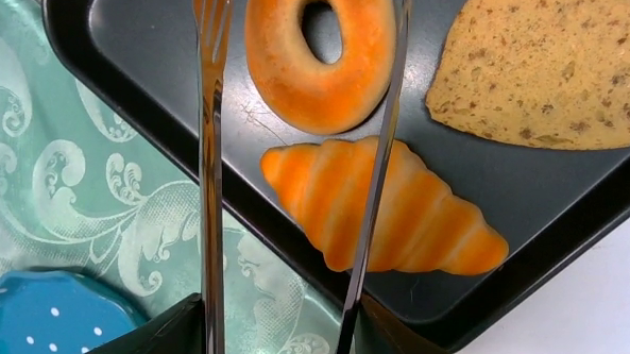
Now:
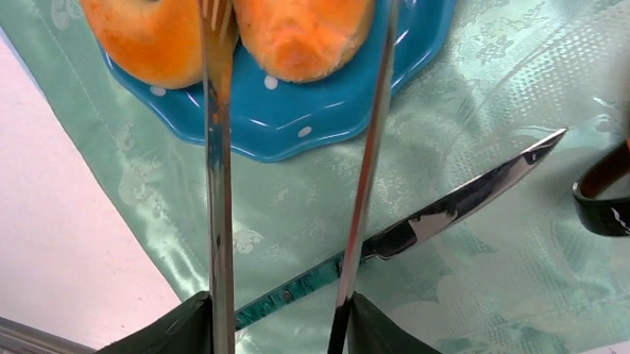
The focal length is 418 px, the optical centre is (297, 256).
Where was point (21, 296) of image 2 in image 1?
out of view
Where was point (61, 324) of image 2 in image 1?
out of view
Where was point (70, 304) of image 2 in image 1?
out of view
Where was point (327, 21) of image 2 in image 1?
out of view
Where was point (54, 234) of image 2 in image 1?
out of view
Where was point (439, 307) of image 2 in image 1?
out of view
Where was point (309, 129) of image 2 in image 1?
out of view
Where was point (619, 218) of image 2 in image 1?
out of view
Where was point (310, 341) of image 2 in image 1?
out of view
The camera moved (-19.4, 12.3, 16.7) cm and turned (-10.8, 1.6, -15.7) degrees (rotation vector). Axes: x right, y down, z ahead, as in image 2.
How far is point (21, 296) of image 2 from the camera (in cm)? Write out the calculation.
Match in image 1: out of view, so can't triangulate
Depth by eye ≈ 36.6 cm
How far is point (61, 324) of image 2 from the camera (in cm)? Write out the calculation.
Match in image 1: out of view, so can't triangulate
Depth by eye ≈ 36.6 cm
